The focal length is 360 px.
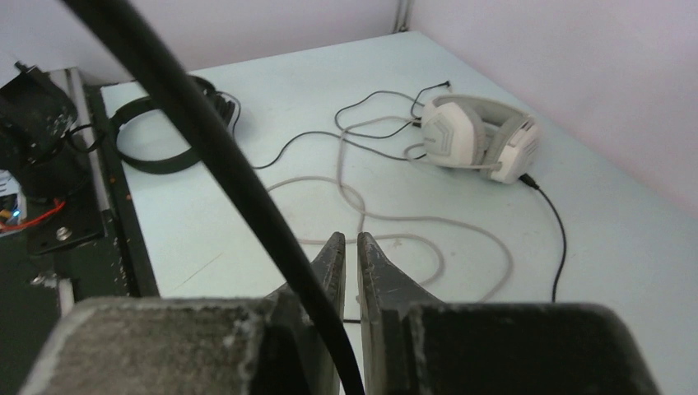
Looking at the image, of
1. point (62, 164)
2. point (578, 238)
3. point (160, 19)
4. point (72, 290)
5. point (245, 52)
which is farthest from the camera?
point (245, 52)

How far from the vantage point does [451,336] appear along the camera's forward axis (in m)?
0.032

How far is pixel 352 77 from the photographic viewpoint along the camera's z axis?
27.58 inches

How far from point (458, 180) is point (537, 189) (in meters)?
0.123

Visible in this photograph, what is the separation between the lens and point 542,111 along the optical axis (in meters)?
0.687

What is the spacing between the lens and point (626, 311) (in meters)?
0.416

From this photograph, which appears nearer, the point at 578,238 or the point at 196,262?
the point at 196,262

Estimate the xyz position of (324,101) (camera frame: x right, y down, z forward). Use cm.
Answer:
(-4.9, -17.3, 63.6)

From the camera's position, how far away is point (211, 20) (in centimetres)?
69.1

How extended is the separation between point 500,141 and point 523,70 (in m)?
0.314

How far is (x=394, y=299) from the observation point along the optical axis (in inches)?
3.14

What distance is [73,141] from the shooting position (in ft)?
1.466

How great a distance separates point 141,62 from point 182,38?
773 millimetres

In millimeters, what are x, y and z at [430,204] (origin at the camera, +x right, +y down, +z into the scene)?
(111, 9, 497)

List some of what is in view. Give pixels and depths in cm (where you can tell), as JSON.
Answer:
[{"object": "thick black cable", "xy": [239, 174]}, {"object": "small slim black headphones", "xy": [165, 132]}, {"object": "white-grey headphones", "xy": [477, 136], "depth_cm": 46.9}]

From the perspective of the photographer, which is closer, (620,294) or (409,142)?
(620,294)

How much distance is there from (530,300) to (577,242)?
13.2 cm

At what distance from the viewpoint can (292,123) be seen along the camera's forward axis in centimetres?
58.6
